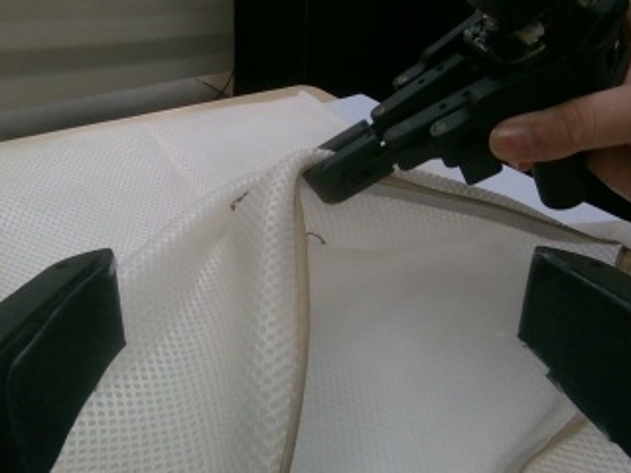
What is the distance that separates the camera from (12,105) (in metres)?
1.245

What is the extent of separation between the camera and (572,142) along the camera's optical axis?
0.561 ft

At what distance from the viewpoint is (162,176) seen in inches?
13.72

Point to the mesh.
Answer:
[186, 257]

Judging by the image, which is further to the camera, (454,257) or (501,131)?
(454,257)

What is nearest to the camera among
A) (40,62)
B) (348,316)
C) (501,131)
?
(501,131)

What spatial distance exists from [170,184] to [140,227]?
60 mm

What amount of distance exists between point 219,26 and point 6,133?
84.8cm

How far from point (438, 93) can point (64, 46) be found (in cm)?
144.8

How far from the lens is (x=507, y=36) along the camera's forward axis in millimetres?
178

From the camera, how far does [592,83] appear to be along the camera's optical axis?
0.562 ft

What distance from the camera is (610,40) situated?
16.5 centimetres

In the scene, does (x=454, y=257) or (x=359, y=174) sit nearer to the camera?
(x=359, y=174)

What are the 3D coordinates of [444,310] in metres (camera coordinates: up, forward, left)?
(-0.048, 0.283, -0.082)

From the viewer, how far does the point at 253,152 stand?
405 mm

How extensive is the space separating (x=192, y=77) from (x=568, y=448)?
172.3 centimetres

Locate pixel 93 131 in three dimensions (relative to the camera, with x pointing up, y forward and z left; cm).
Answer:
(9.7, 37.6, 20.4)

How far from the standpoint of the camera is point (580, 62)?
0.544 feet
